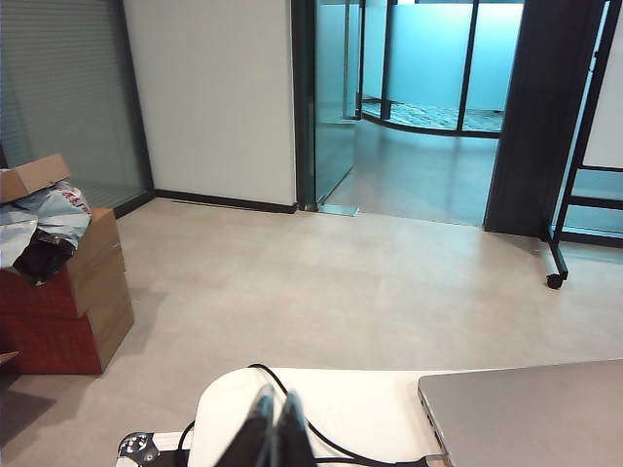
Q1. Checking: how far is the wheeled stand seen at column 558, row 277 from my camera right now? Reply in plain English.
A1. In camera coordinates, the wheeled stand seen at column 558, row 277 has a depth of 1.85 m.

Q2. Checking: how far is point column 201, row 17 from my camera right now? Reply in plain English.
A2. In camera coordinates, point column 201, row 17 has a depth of 2.30 m.

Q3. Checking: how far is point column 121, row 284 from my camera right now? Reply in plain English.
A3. In camera coordinates, point column 121, row 284 has a depth of 1.53 m.

